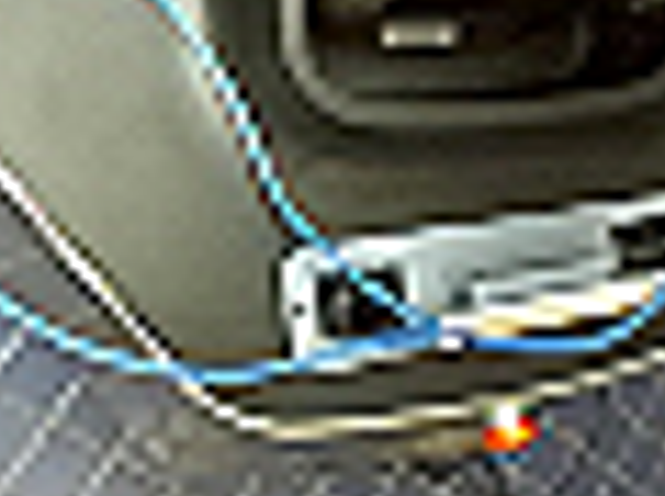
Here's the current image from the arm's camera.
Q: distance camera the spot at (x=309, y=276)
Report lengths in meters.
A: Approx. 0.430 meters
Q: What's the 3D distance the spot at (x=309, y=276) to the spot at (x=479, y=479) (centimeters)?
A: Approx. 47.6 centimeters
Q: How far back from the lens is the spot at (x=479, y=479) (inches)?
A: Approx. 33.4 inches
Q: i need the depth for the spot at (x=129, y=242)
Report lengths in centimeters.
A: Approx. 40.8 centimeters
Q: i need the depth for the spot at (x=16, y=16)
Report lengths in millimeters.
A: Approx. 396 millimeters
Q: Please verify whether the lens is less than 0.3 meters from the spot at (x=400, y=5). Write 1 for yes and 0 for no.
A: 0
